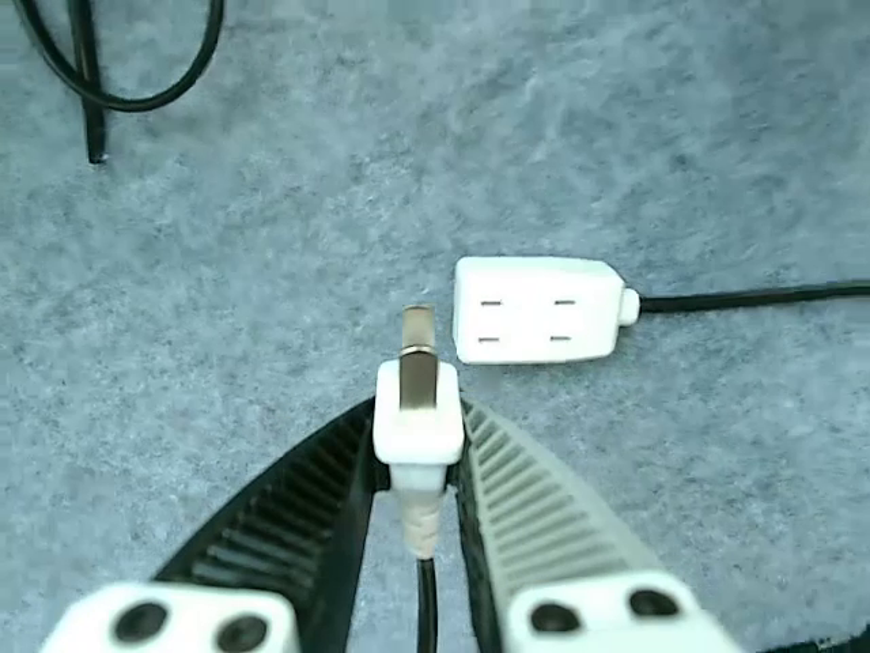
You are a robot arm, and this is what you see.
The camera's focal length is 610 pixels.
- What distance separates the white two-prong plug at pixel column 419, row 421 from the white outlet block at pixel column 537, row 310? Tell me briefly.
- approx 7.4 cm
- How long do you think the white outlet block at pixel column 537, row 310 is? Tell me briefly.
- Estimated 5.8 cm.
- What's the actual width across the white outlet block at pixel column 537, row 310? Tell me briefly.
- Somewhere near 3.2 cm.
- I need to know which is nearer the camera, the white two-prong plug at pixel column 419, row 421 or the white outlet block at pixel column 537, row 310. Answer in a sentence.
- It looks like the white two-prong plug is nearer.
